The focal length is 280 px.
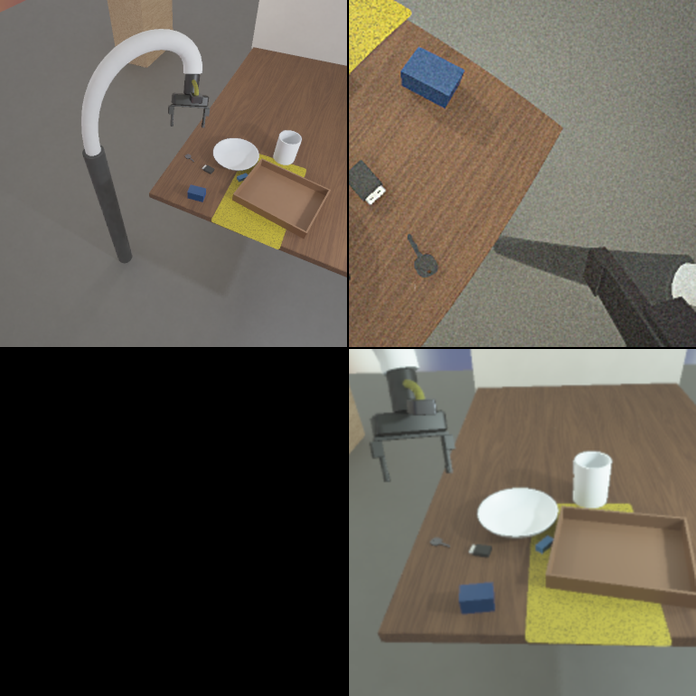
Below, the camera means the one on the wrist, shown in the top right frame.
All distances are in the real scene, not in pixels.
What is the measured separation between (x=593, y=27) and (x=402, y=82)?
5.894 feet

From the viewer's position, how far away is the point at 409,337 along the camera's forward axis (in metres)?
0.251

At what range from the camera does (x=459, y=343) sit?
3.569ft

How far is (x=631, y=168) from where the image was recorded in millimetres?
1597

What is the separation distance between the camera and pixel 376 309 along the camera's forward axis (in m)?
0.243

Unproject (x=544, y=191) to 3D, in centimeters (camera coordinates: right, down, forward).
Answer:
(10.6, 8.5, 135.2)

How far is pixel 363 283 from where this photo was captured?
0.795ft

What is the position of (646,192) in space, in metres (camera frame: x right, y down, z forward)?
(0.766, 0.123, 1.617)

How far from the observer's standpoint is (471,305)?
3.727 feet

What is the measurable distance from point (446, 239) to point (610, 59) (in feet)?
5.824

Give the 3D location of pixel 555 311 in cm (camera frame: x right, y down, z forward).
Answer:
(18.7, 67.7, 128.2)

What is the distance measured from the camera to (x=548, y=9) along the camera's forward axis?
1.594 meters

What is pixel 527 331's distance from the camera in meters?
1.215

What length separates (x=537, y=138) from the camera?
1.129ft
